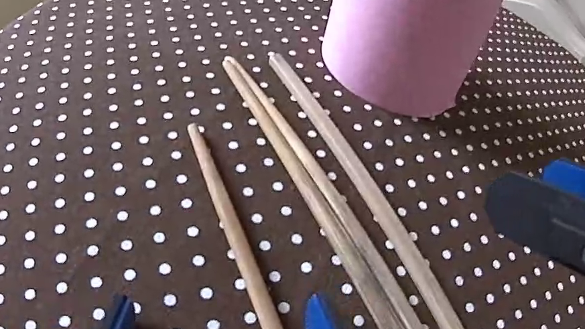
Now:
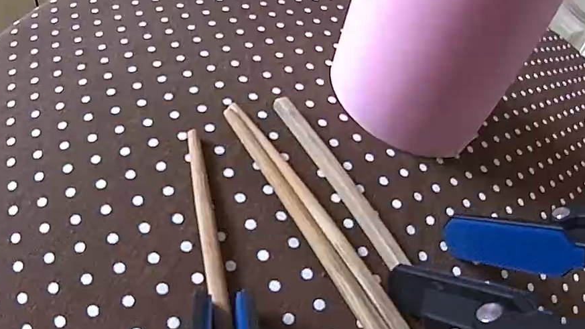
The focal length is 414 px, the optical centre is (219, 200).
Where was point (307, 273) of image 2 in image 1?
[280, 186]
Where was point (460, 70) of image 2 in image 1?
[421, 28]
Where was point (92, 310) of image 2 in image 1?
[92, 196]
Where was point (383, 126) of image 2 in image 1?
[361, 84]
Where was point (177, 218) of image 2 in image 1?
[174, 135]
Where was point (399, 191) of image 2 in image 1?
[372, 136]
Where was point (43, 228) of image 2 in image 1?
[62, 136]
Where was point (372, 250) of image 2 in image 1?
[341, 173]
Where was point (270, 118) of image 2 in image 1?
[263, 71]
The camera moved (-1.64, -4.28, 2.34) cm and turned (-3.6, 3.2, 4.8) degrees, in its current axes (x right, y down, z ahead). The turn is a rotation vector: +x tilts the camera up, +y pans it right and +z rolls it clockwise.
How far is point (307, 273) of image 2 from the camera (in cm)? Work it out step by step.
Same point in image 1: (280, 186)
Lens distortion: small
Without the rotation = (280, 186) rotated by (3.6, -3.2, -4.8) degrees = (254, 156)
Disparity in y = 156 - 273 = -117 px
Pixels from centre = 156 - 200 = -44 px
Depth = (focal length * move down - pixels from centre * move ahead) / disparity = (414 * (-4.28) - (-44) * 2.34) / (-117) = (-1771.92 - (-102.96)) / (-117) = -1668.96 / (-117) = 14.3 cm
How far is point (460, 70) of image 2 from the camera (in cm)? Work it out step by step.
Same point in image 1: (421, 28)
Lens distortion: too large to triangulate
Depth: about 12.7 cm
